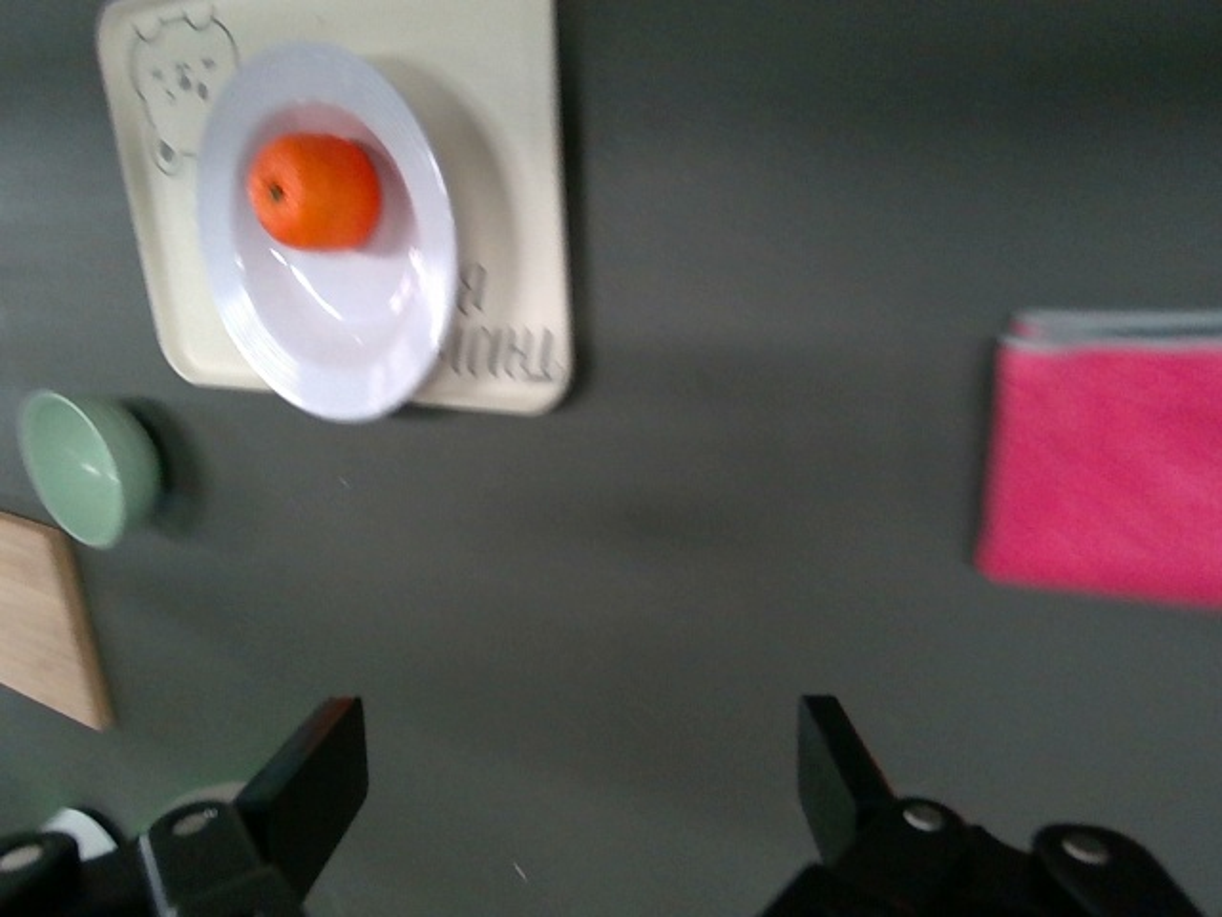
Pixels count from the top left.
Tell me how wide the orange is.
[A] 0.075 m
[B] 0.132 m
[A] 0.075 m
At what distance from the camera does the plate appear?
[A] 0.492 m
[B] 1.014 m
[A] 0.492 m
